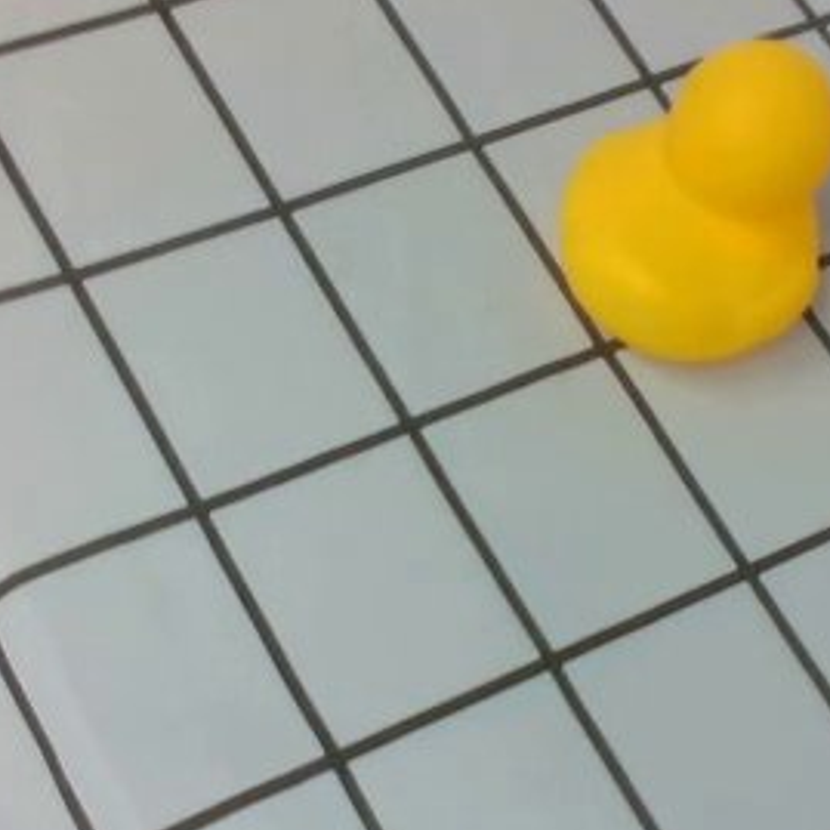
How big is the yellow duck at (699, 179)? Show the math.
Physical size ≈ 6.3 cm
Edge pixels: (672, 359), (719, 51)
Size in the image = √((719 - 672)² + (359 - 51)²) = 312 px
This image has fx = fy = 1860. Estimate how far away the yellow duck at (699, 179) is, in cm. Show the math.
Depth = focal length × physical size / size in the image = 1860 × 6.3 / 312 = 37.6 cm
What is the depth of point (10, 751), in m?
0.343
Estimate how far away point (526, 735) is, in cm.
36.1
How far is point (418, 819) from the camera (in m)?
0.350
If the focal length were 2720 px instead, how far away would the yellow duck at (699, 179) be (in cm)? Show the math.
Depth = focal length × physical size / size in the image = 2720 × 6.3 / 312 = 54.9 cm
